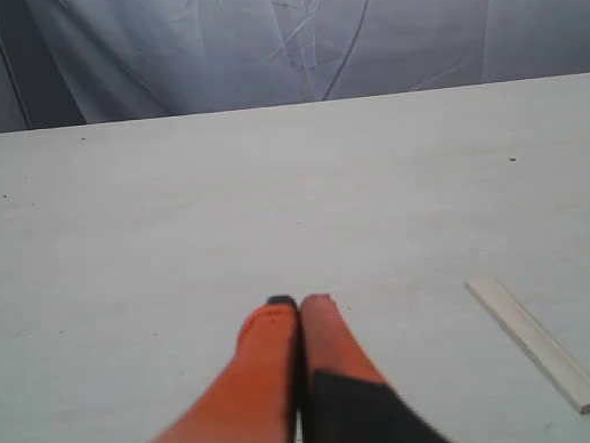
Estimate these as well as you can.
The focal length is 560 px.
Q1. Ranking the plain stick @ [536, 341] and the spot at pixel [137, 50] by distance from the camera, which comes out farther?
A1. The spot at pixel [137, 50]

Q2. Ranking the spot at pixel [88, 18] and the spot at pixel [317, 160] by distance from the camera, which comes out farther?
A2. The spot at pixel [88, 18]

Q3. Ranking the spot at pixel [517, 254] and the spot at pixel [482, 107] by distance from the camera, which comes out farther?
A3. The spot at pixel [482, 107]

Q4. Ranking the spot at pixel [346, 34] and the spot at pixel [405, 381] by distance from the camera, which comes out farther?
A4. The spot at pixel [346, 34]

